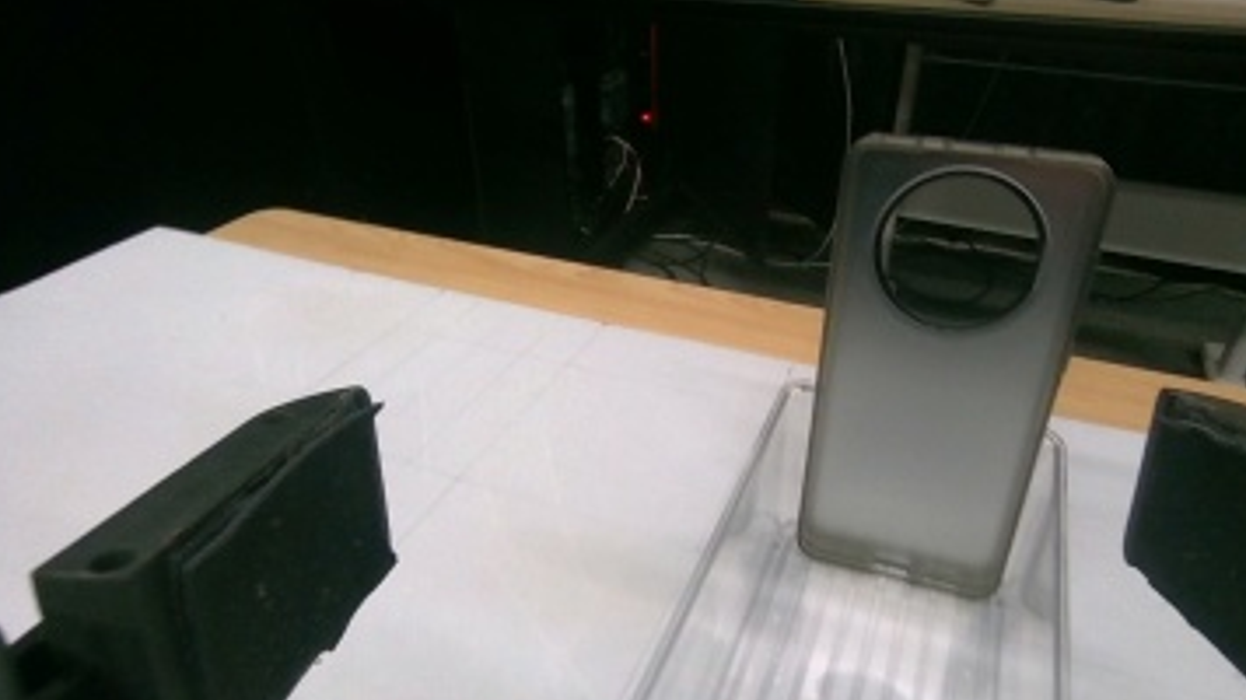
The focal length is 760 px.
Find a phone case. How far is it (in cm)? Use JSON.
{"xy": [946, 358], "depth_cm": 26.0}
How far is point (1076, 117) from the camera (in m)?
1.521
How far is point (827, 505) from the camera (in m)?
0.301
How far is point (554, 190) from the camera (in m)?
1.723
